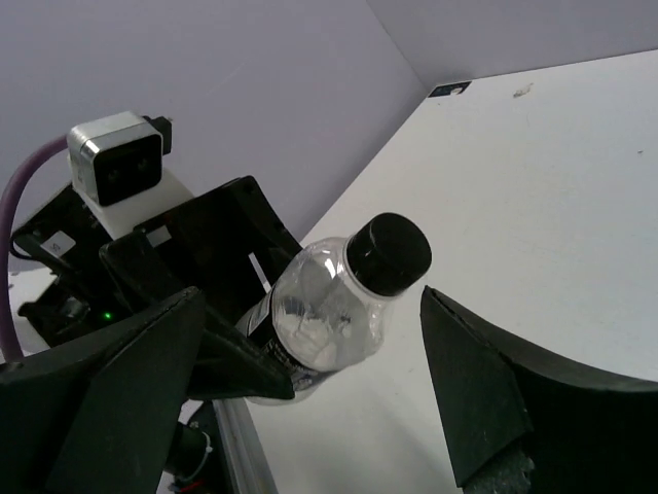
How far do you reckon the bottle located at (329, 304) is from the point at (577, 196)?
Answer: ~38.3 centimeters
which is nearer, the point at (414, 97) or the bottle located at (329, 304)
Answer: The bottle located at (329, 304)
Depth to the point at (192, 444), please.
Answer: ~54.4 centimeters
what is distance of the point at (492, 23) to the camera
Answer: ~63.9 centimeters
